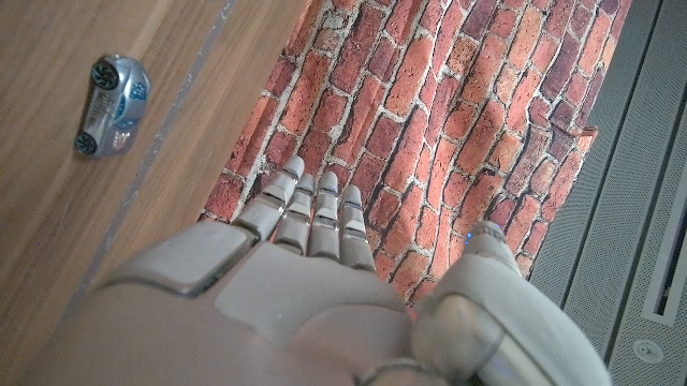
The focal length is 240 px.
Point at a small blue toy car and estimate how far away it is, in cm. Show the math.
Pixel: (110, 104)
Endpoints: (103, 157), (125, 57)
Apparent size = sqrt((125 - 103)^2 + (157 - 57)^2) = 102 px
Actual size ≈ 6.8 cm
Depth = focal length * actual size / apparent size = 240 * 6.8 / 102 = 16.0 cm
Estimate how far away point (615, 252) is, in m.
1.06
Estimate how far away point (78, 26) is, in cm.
13.8
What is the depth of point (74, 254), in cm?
21.2
